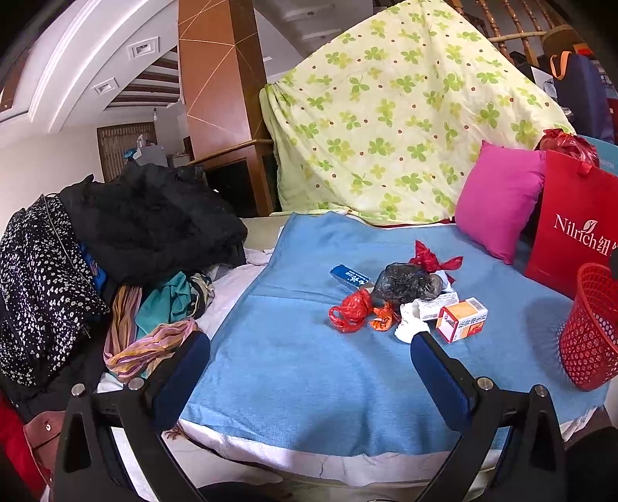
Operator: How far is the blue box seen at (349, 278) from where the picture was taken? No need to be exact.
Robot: Around 20 in.
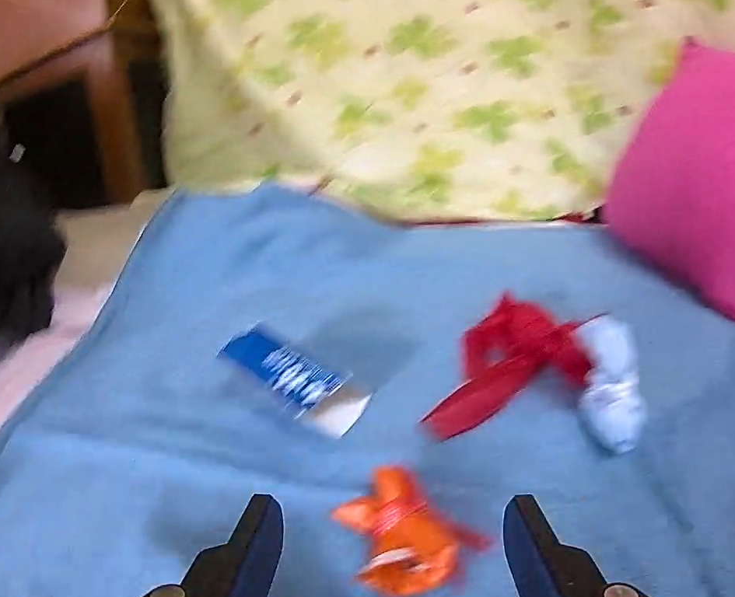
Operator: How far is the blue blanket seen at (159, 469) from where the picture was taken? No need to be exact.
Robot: Around 11 in.
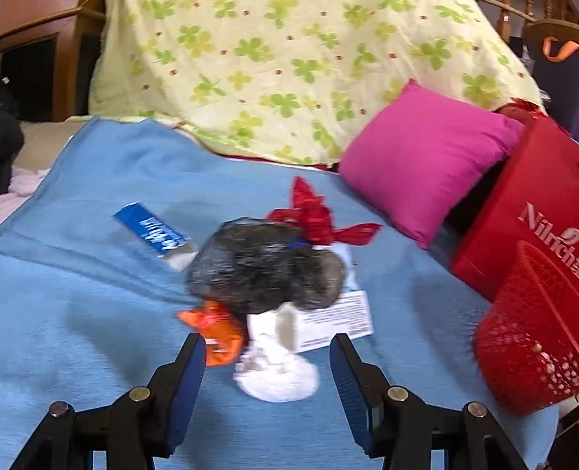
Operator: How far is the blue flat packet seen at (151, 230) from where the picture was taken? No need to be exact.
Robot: Around 11 in.
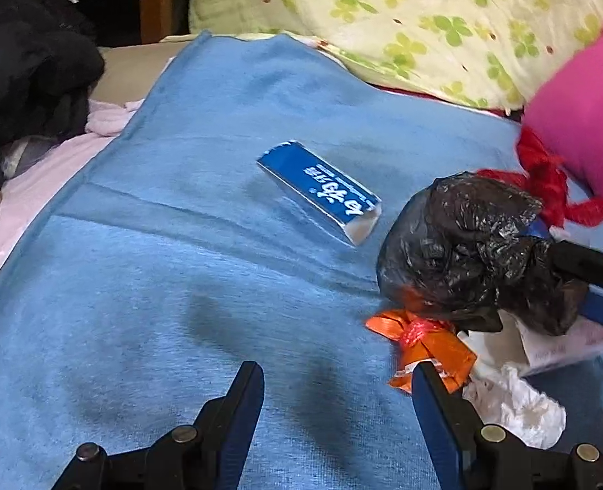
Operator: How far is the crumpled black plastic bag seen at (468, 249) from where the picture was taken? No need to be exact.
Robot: Around 6 in.
